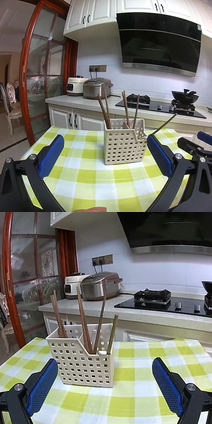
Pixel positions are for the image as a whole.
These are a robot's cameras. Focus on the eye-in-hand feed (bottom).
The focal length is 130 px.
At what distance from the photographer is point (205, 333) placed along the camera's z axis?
43.8 cm

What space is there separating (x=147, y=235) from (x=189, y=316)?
691 mm

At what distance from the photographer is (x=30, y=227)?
3.269ft

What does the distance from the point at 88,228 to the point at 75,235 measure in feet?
0.708

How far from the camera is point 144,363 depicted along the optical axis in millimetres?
389

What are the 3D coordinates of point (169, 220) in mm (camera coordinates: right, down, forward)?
(432, -672, 641)

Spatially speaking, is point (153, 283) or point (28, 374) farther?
point (153, 283)

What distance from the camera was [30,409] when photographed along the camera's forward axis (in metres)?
0.056

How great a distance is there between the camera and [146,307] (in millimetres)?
684

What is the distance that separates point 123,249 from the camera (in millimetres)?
1119

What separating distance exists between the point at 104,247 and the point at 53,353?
123.1 cm

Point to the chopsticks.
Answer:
(83, 321)

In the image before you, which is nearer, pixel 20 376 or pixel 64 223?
pixel 20 376

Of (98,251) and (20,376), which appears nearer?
(20,376)

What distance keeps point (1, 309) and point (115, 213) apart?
2980mm

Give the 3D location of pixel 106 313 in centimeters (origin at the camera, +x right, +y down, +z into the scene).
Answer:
(0.2, -2.5, 68.9)

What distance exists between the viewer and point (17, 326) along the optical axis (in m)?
1.036

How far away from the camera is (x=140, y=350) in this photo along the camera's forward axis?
46.3cm
